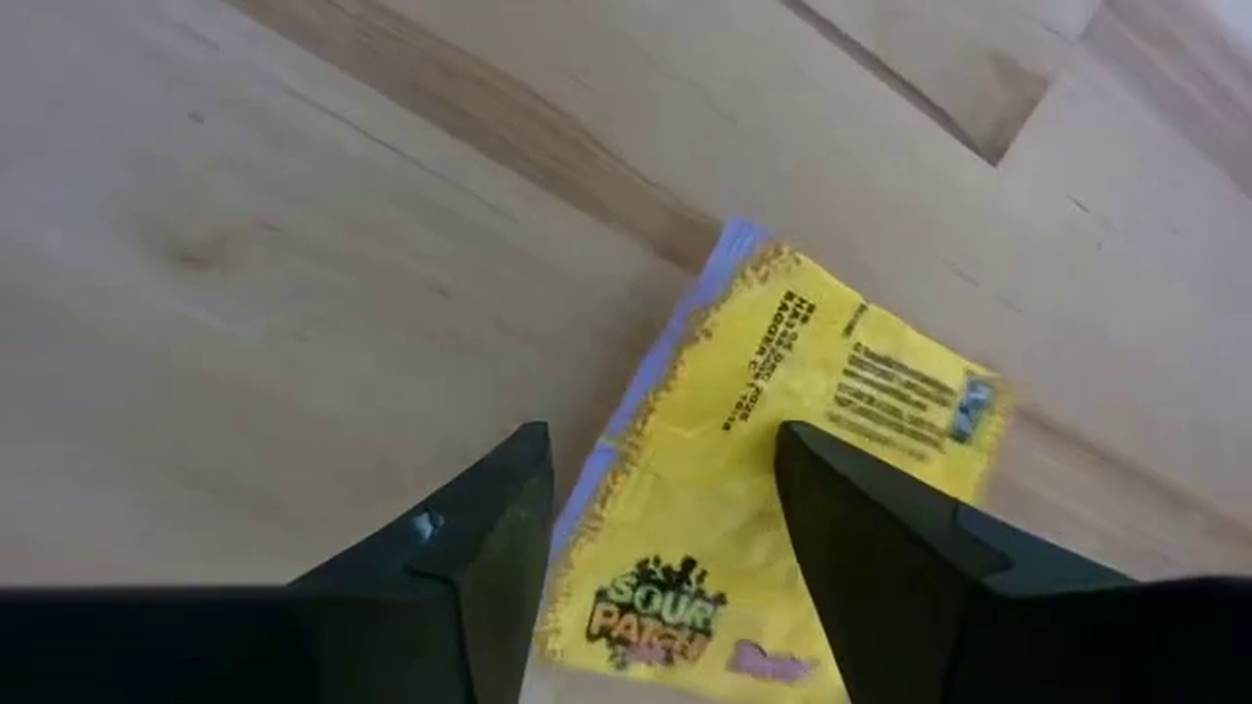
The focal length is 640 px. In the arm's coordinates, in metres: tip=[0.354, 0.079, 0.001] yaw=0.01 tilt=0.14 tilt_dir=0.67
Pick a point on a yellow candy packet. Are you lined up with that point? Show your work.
Yellow candy packet: pixel (715, 489)
Spot straight below the gripper: (684, 457)
Error right in the image: about 0.005 m
Error up in the image: about -0.006 m
Image right, in the arm's axes = (cos(yaw), sin(yaw)) = (cos(0.01), sin(0.01)) = (1.000, 0.010)
Image up, in the arm's axes = (-sin(yaw), cos(yaw)) = (-0.010, 1.000)
Move = error right * image right + error up * image up = 0.005 * (1.000, 0.010) + (-0.006) * (-0.010, 1.000) = (0.005, -0.006) m
Goal = tip + move = (0.354, 0.079) + (0.005, -0.006) = (0.359, 0.073) m
Distance to move = sqrt(0.005^2 + (-0.006)^2) = 0.008 m
Lined up (within 0.02 m)? 0.008 < 0.02, so yes
